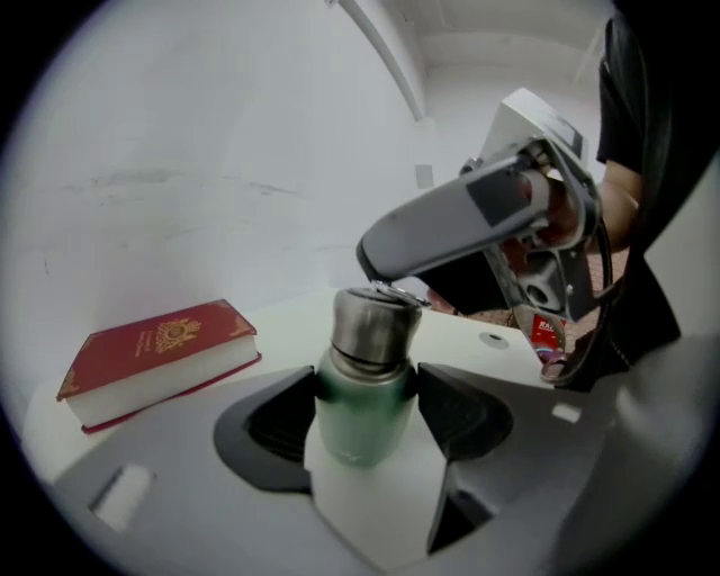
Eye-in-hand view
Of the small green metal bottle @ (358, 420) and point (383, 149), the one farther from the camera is point (383, 149).
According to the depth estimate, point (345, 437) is 9.9 cm from the camera.
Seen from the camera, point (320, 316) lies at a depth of 37.6 cm.
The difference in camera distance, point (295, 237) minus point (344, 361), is 34.3 cm.
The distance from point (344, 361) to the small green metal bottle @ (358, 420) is 4.3 cm.
